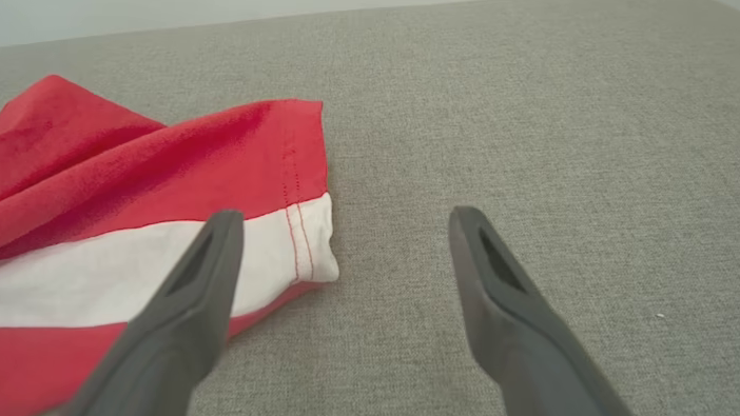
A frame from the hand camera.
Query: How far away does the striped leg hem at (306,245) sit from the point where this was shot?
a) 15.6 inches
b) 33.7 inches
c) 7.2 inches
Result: c) 7.2 inches
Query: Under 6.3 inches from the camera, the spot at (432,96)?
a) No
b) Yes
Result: a) No
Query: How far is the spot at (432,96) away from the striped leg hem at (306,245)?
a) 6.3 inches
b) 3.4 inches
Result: a) 6.3 inches
